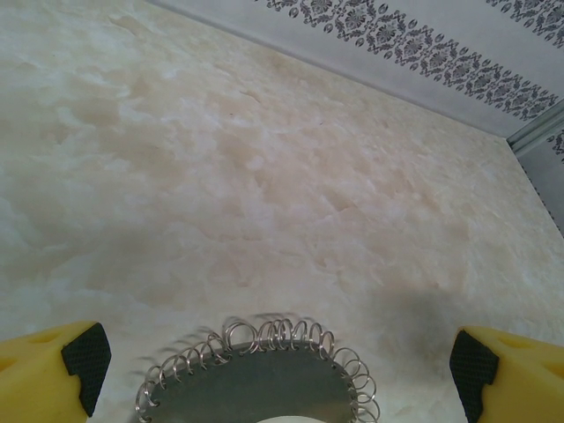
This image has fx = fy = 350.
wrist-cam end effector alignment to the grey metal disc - 1.5 centimetres left, then 15.0 centimetres down
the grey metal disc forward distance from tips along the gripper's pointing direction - 10.0 centimetres
